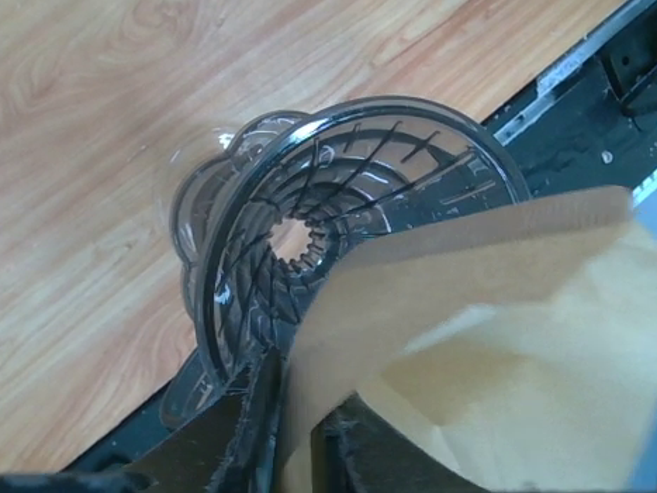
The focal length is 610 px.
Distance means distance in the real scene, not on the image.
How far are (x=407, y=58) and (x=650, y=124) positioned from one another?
0.658 ft

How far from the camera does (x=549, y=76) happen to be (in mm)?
423

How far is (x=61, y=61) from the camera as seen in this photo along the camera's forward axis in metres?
0.313

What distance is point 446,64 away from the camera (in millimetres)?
394

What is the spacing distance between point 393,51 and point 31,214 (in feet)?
0.755

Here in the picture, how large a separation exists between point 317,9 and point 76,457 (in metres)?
0.304

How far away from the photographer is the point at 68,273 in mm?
335

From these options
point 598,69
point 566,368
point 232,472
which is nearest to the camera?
point 232,472

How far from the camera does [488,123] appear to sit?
412 millimetres

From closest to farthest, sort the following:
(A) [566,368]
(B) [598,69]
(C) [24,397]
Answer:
(A) [566,368] → (C) [24,397] → (B) [598,69]

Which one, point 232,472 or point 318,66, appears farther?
point 318,66

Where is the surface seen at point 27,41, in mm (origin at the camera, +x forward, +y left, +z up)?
(306, 153, 104)

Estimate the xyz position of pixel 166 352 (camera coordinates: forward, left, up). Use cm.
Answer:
(36.5, 9.9, -6.5)

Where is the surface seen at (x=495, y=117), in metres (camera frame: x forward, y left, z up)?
(0.414, -0.110, 0.084)

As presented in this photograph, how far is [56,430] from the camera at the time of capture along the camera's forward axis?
1.147 ft

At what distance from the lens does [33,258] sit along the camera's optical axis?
0.326 m

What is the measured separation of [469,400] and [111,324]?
282 millimetres

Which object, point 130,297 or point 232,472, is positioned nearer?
point 232,472

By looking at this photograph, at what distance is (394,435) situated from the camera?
0.090 meters

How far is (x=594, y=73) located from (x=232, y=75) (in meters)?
0.253

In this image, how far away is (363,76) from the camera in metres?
0.375

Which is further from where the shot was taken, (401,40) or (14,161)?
(401,40)

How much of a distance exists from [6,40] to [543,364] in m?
0.302
